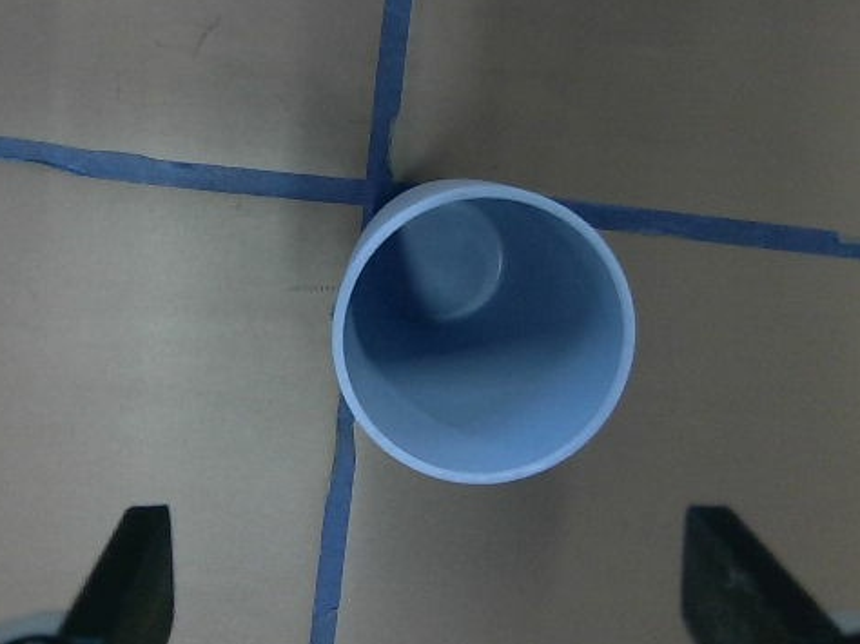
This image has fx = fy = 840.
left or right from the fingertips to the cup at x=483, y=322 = Right.
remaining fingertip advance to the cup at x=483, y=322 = 15 cm.
